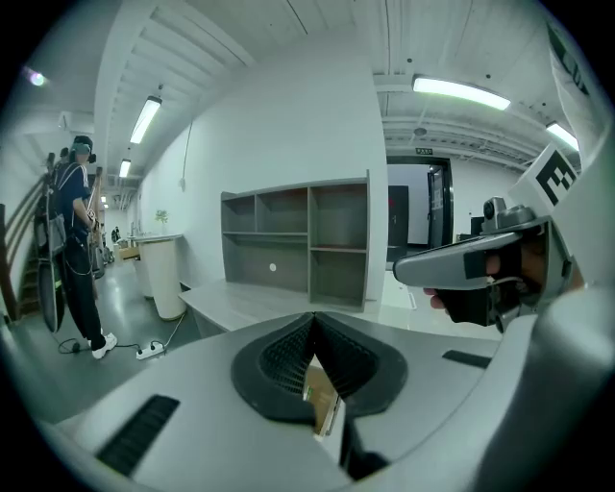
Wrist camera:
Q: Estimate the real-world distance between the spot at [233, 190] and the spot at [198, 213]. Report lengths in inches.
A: About 19.4 inches, straight-line.
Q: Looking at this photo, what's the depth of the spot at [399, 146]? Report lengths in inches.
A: Around 85.1 inches.
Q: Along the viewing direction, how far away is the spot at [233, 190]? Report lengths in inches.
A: I'd estimate 34.8 inches.
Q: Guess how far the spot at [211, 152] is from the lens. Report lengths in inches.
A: I'd say 37.2 inches.
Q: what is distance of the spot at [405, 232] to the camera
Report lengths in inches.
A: It's roughly 141.5 inches from the lens.
